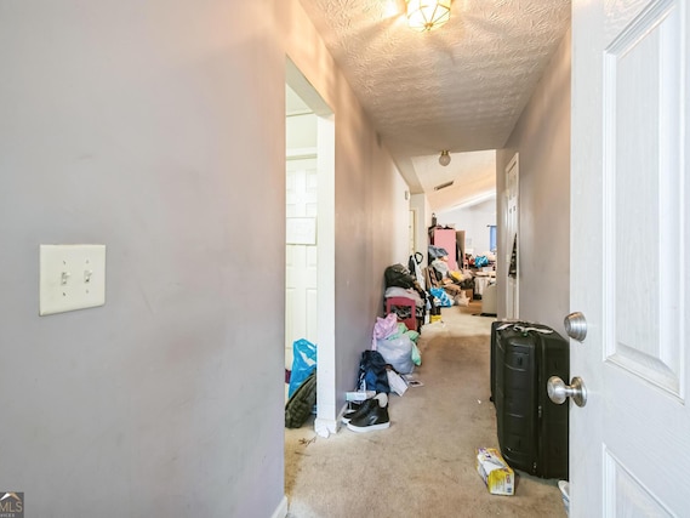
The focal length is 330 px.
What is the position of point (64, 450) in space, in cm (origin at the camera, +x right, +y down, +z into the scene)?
(-53, 36, 61)

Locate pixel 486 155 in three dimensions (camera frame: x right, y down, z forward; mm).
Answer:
(2172, -1584, 5192)

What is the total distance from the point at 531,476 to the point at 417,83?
2.57m

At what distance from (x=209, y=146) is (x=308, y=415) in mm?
2007

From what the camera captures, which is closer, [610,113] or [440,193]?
[610,113]

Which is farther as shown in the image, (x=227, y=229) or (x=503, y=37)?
(x=503, y=37)

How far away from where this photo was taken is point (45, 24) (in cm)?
56

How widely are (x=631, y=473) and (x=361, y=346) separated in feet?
7.80

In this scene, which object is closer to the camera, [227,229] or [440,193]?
[227,229]

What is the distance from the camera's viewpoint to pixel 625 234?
0.63 metres

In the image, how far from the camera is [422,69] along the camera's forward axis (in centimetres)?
223

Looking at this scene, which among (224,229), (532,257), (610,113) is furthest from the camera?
(532,257)

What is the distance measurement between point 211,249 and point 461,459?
1.88 m

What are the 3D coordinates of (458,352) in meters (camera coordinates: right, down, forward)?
(1.38, 1.14, 4.10)

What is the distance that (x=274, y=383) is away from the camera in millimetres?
1425

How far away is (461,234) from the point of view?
11.1 metres

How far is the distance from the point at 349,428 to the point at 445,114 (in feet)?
8.84

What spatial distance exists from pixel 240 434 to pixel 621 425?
109 cm

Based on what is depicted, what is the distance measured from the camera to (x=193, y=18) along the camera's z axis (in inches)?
35.7

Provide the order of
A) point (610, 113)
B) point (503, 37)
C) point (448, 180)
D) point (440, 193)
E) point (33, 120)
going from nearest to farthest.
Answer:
point (33, 120)
point (610, 113)
point (503, 37)
point (448, 180)
point (440, 193)

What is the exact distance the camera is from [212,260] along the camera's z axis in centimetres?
102

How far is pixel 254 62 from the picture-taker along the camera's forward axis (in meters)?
1.22

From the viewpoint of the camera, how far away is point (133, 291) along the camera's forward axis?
29.5 inches
